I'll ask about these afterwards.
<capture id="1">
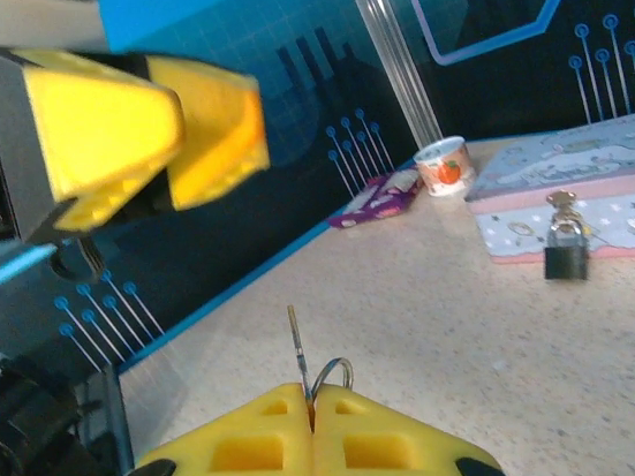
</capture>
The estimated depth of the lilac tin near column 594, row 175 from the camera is 14.3 inches.
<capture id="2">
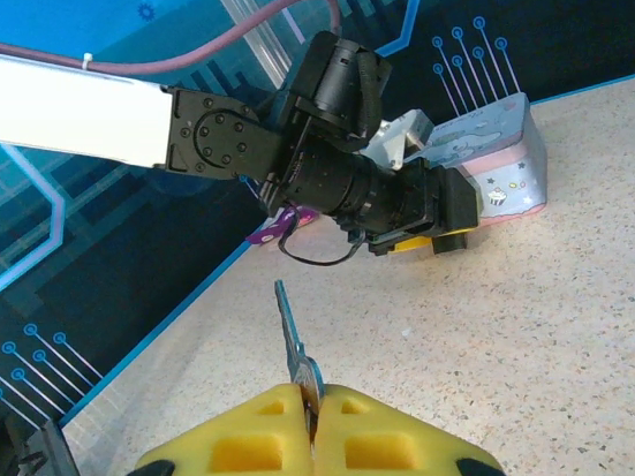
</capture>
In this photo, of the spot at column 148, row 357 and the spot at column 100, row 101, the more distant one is the spot at column 148, row 357.
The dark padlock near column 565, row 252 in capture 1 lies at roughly 14.9 inches from the camera.
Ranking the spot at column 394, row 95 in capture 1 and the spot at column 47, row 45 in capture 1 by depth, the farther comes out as the spot at column 394, row 95 in capture 1.
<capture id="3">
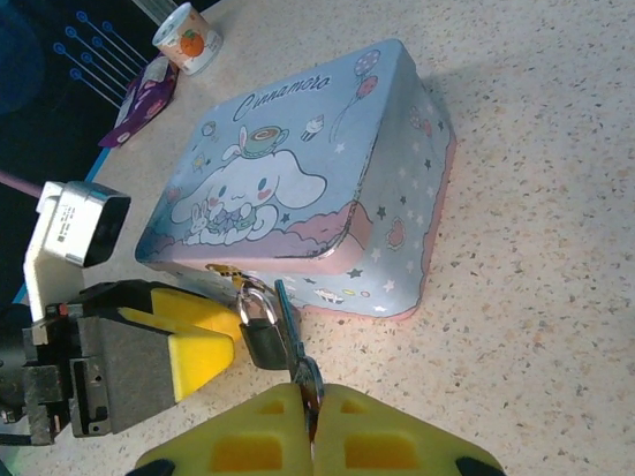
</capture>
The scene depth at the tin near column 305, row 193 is 8.3 inches.
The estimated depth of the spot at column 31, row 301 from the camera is 9.0 inches.
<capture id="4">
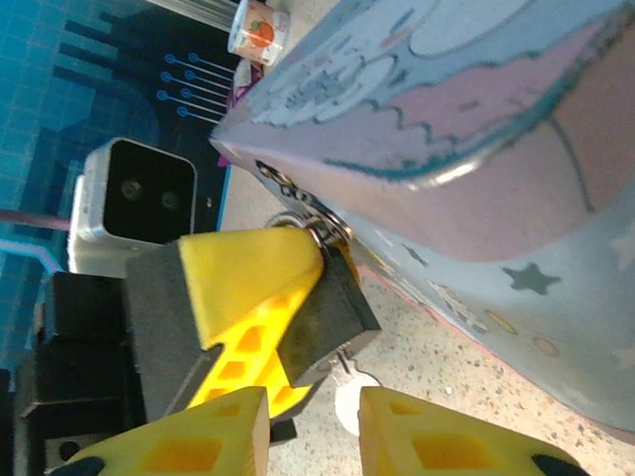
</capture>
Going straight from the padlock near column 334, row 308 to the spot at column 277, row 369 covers 1.3 inches.
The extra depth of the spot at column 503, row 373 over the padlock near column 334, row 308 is 2.5 inches.
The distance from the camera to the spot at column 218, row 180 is 32.2 inches.
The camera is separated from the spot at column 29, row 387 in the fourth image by 5.2 inches.
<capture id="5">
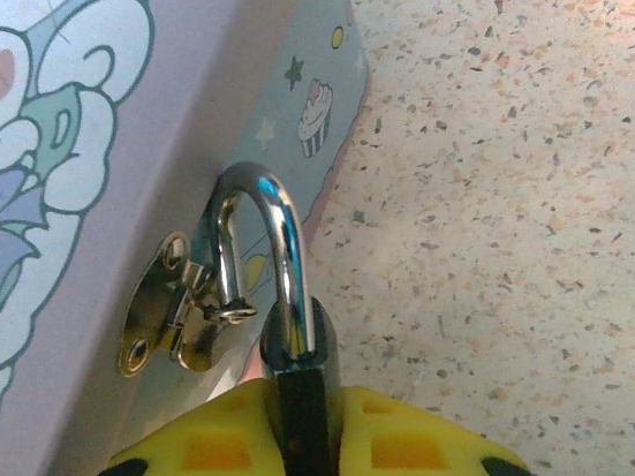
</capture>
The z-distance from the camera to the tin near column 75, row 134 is 2.5 inches.
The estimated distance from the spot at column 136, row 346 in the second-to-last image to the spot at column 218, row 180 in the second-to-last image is 27.9 inches.
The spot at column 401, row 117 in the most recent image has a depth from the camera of 5.3 inches.
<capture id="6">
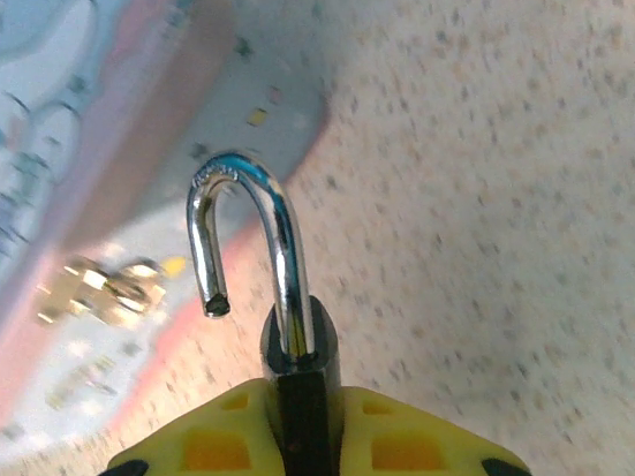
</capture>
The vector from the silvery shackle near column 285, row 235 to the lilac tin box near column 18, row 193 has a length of 3.5 inches.
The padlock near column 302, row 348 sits 2.6 inches from the camera.
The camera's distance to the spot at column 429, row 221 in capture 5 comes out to 4.9 inches.
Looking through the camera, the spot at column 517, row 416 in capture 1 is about 11.6 inches away.
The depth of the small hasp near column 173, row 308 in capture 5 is 2.8 inches.
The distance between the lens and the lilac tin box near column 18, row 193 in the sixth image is 4.5 inches.
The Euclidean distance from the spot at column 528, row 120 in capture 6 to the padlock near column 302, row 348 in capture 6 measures 4.1 inches.
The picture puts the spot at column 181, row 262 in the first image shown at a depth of 29.5 inches.
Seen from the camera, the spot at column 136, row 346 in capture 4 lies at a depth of 5.3 inches.
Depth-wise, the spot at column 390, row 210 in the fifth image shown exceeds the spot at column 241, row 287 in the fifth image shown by 1.8 inches.
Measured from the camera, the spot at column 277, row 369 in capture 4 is 5.5 inches away.
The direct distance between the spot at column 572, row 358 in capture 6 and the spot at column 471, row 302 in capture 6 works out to 1.2 inches.
